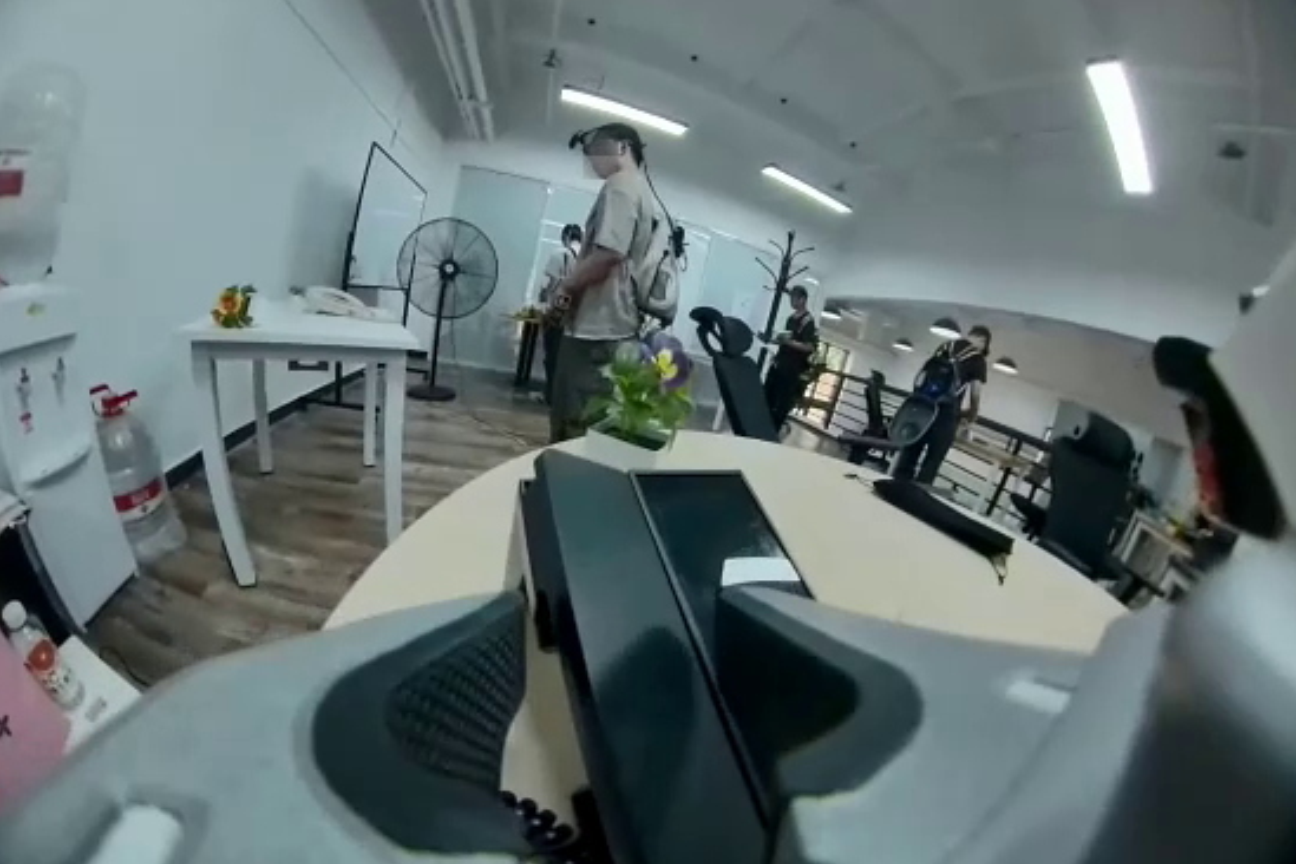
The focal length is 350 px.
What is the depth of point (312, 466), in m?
1.409
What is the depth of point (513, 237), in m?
3.875
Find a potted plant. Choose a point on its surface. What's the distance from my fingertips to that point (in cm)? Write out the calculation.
Where the fingertips would meet: pixel (652, 588), depth ≈ 11.0 cm
Potted plant: pixel (631, 423), depth ≈ 31.0 cm
Ahead = object depth − fingertip depth = 31.0 − 11.0 = 20.0 cm
Right of the fingertips ≈ -0.5 cm
Down from the fingertips ≈ -5.4 cm
Distance = √(ahead² + right² + down²) = √(20.0² + (-0.5)² + (-5.4)²) = 20.7 cm
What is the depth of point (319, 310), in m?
0.949
